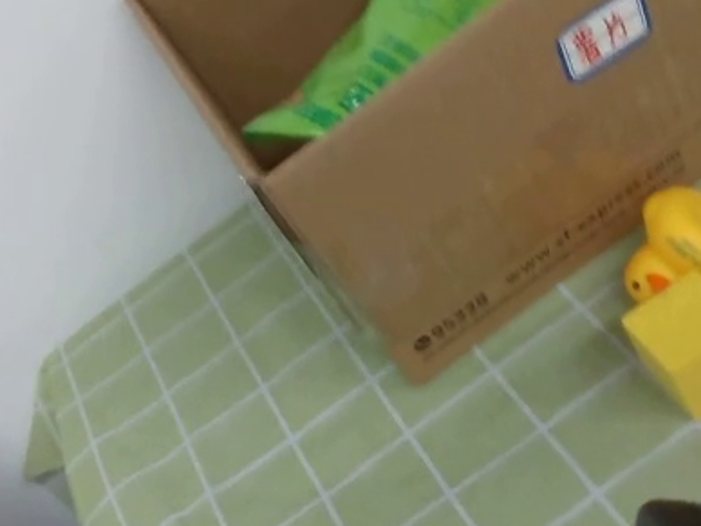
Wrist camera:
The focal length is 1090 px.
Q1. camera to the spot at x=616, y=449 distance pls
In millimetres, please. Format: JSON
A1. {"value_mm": 461}

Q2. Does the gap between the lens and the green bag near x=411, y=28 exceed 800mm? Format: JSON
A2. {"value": false}

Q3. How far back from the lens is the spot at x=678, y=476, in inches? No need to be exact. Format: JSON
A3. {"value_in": 17}

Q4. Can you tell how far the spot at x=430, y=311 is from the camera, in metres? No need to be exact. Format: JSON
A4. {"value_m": 0.49}

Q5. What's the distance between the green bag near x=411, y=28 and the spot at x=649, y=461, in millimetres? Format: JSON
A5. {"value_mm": 218}

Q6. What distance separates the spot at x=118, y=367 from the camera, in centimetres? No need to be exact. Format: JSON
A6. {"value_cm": 64}

